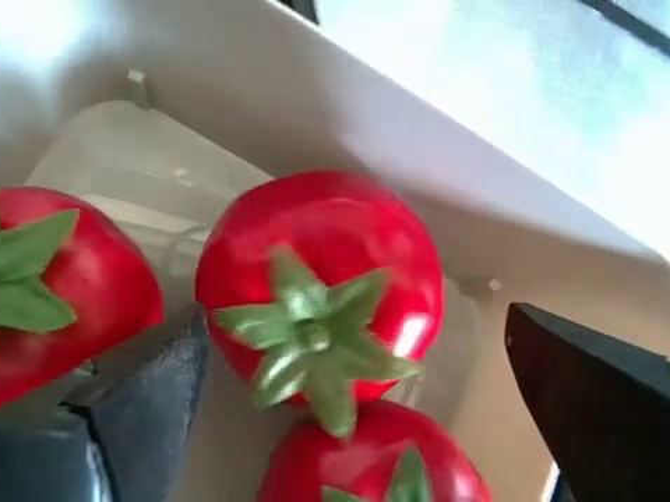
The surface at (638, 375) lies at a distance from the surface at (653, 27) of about 26.7 centimeters.
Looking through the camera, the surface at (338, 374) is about 11.1 centimeters away.
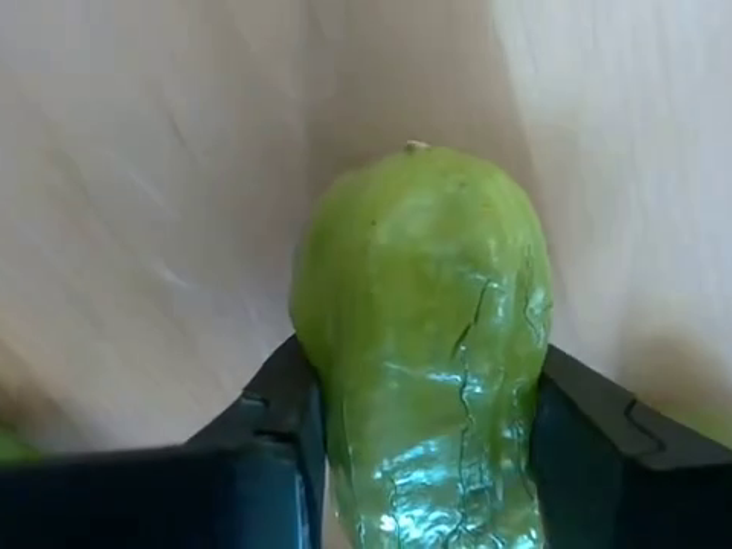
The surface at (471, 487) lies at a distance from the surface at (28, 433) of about 14.0 centimeters.
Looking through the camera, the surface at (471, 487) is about 8.5 centimeters away.
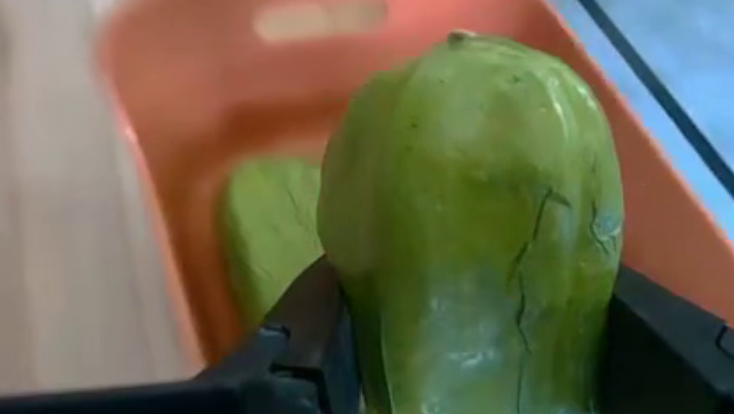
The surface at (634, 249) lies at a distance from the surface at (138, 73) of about 15.9 centimeters.
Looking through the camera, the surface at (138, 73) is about 17.0 centimeters away.
